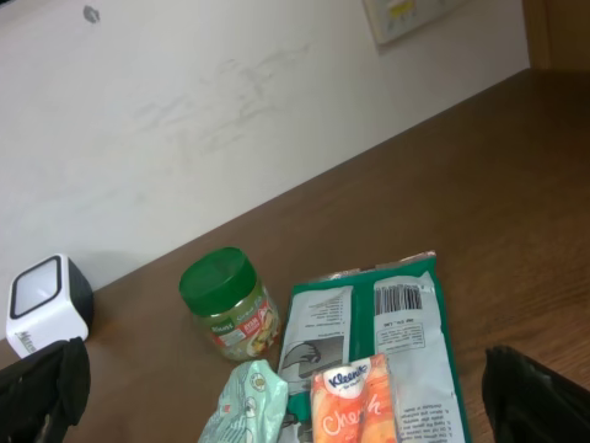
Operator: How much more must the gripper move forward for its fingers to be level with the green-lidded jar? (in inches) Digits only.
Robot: 7.7
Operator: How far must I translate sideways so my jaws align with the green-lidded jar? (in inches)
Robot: left 1.6
